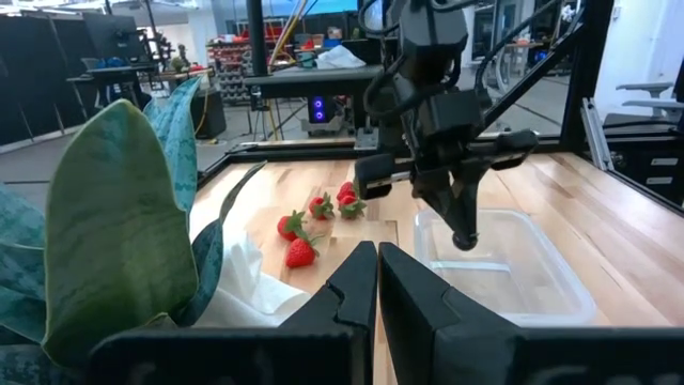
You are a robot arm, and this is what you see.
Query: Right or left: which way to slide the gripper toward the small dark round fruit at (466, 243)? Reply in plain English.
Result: The lateral correction needed for the small dark round fruit at (466, 243) is to the right.
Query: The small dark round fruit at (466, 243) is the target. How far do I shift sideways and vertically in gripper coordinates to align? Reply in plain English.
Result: The in-plane displacement from the gripper axis to the small dark round fruit at (466, 243) amounts to 4.4in to the right and 4.3in down.
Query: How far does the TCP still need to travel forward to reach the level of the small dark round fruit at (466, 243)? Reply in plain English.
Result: Measured along the approach axis, the fingertips are short of the small dark round fruit at (466, 243) by 8.5in.
